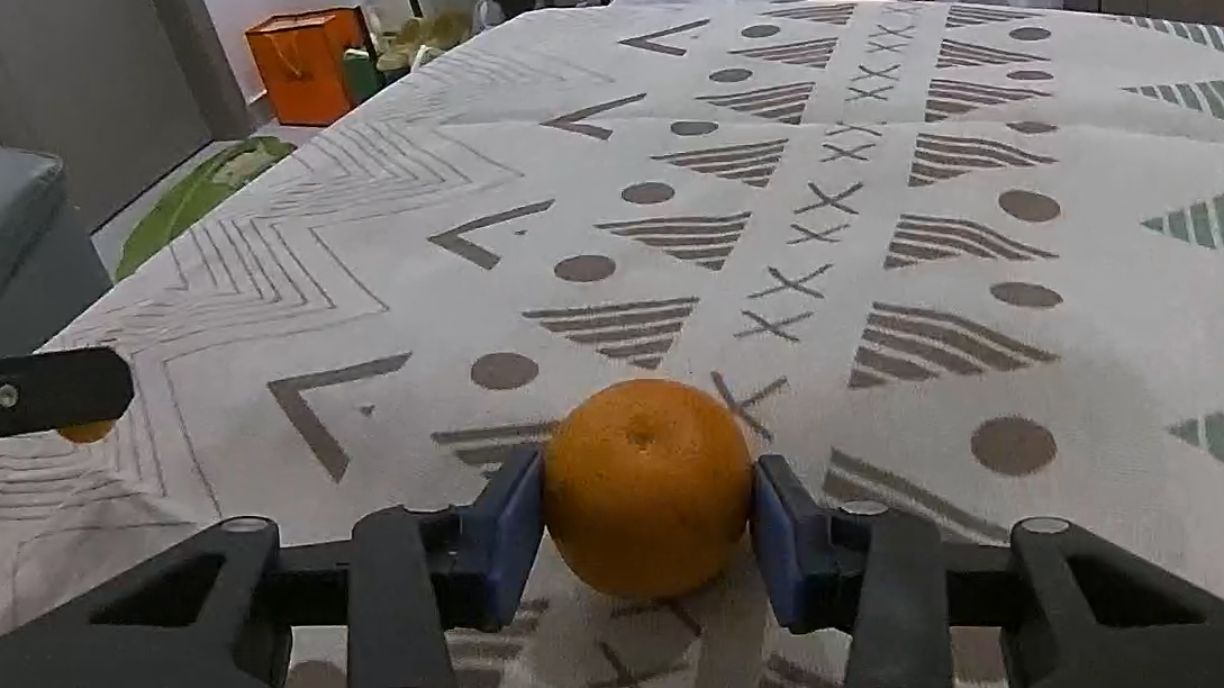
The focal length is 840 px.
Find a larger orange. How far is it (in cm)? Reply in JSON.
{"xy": [650, 468], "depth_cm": 12.3}
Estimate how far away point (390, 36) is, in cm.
200.1
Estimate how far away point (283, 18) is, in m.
2.30
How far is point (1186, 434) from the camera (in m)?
0.15
